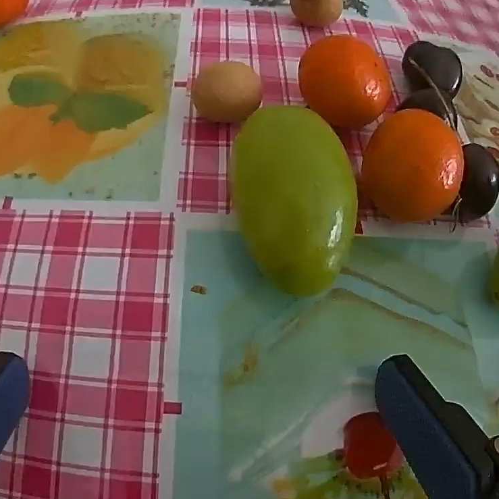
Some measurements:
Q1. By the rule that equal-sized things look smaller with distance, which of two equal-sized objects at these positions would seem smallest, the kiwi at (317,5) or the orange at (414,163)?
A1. The kiwi

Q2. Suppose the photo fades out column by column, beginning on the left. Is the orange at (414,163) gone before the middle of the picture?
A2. No

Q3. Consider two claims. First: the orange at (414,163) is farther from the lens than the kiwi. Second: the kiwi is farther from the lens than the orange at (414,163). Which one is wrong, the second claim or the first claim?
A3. The first claim

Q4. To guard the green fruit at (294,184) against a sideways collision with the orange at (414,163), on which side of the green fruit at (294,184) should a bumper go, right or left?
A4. Right

